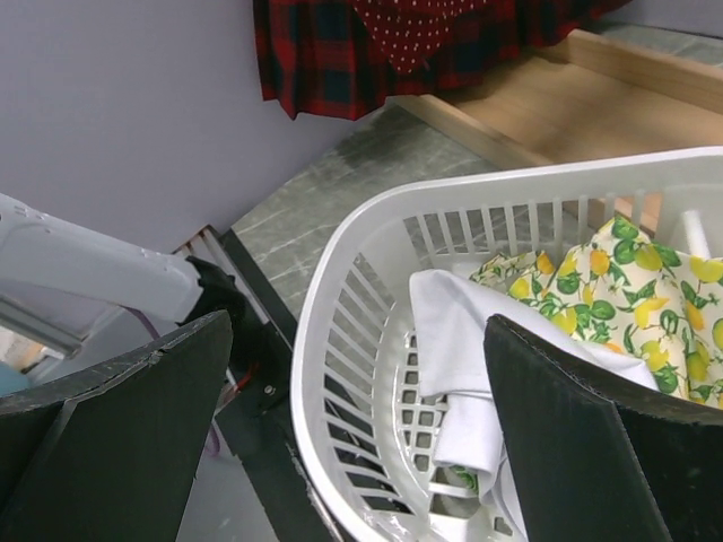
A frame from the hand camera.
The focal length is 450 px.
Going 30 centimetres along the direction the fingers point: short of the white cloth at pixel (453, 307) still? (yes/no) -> No.
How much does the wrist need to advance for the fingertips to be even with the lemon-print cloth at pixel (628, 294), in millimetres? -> 129 millimetres.
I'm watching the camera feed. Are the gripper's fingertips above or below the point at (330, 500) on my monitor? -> Above.
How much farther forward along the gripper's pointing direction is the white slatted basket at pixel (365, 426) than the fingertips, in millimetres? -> 84 millimetres.
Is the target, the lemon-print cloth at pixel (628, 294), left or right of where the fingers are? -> Right.
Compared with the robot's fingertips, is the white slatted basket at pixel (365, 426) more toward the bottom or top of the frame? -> Bottom.
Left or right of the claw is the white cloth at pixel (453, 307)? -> Right.
